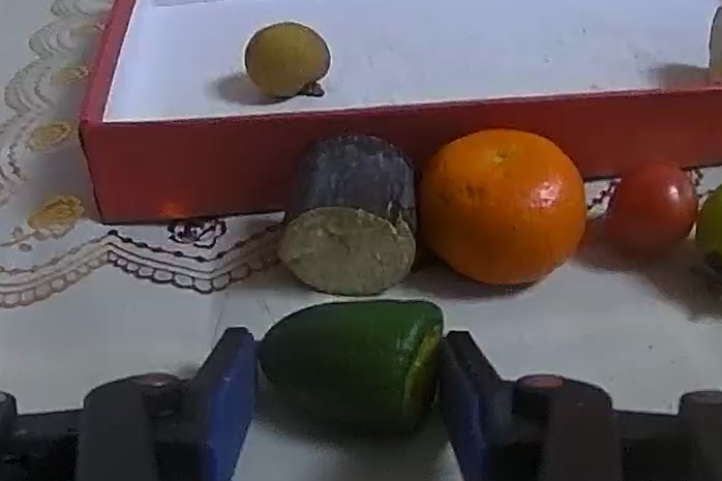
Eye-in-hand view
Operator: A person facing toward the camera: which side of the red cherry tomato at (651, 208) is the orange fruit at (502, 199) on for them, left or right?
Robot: right
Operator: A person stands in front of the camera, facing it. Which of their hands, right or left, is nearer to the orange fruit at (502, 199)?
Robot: left
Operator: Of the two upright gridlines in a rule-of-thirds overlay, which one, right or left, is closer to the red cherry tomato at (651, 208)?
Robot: right
